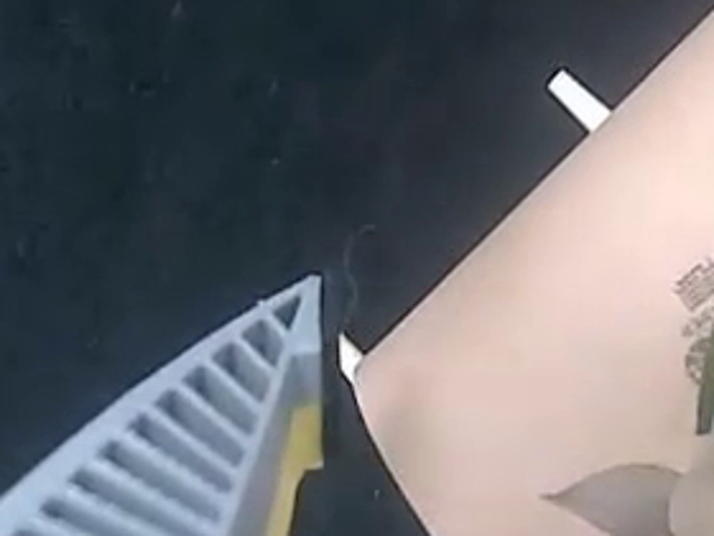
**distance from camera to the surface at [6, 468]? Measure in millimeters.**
192 mm.

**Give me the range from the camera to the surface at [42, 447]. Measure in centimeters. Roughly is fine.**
19 cm.

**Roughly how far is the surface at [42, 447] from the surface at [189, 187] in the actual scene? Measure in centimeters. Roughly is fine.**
5 cm.

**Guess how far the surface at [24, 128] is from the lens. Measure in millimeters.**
188 mm.

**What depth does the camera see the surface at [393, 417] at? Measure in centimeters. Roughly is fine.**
16 cm.

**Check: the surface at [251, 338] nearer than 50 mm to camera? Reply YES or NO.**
NO.

